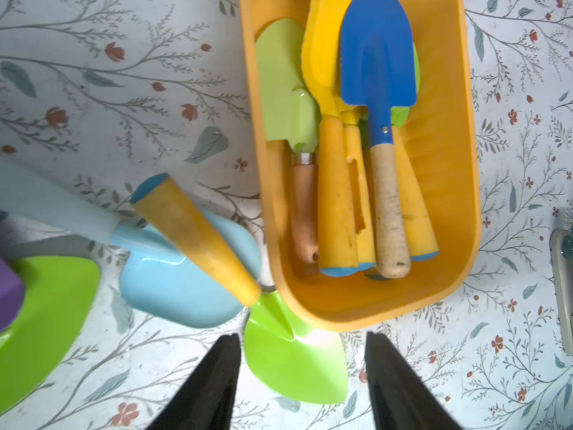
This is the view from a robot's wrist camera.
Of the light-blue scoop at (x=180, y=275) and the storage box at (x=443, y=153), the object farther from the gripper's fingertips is the storage box.
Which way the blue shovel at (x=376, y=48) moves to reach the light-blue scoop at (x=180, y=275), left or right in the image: left.
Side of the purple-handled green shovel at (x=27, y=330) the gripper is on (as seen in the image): right
